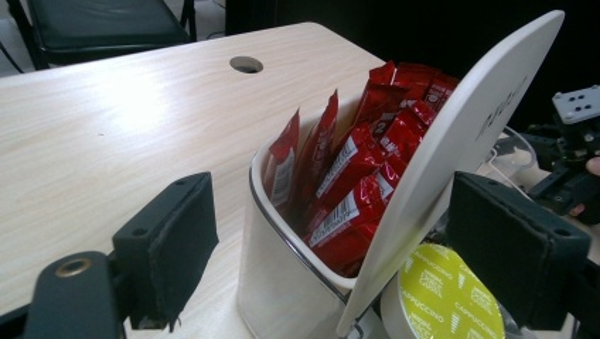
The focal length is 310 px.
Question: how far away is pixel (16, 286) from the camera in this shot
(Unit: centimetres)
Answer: About 19.9 cm

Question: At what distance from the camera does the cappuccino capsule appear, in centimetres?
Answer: About 13.1 cm

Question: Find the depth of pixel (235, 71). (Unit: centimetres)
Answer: About 43.2 cm

